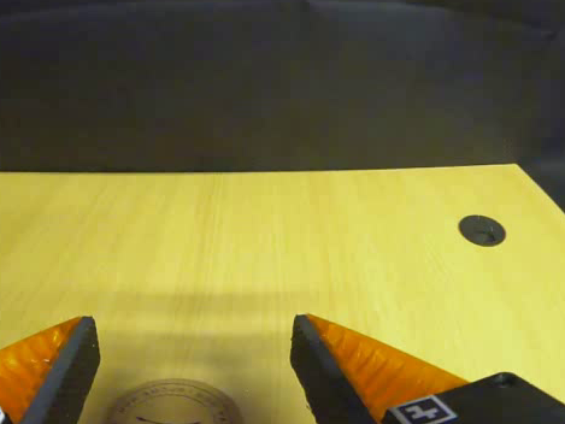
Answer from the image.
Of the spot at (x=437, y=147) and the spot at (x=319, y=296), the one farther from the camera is the spot at (x=437, y=147).
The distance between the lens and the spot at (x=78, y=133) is 39.5 centimeters.
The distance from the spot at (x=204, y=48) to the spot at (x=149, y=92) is 8.0 centimeters.
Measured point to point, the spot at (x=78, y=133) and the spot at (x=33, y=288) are 21.5 centimeters apart.
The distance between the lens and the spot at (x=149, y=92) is 35.9 centimeters.
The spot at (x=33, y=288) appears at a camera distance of 29.9 centimeters.
